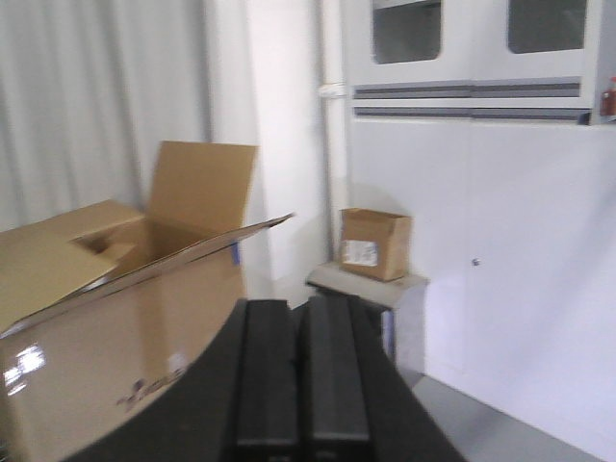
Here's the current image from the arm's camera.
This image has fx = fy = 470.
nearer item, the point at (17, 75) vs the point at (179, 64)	The point at (17, 75)
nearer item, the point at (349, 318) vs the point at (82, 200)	The point at (349, 318)
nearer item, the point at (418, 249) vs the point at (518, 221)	The point at (518, 221)
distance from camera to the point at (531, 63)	1.11 m
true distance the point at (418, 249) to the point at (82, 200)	1.05 m
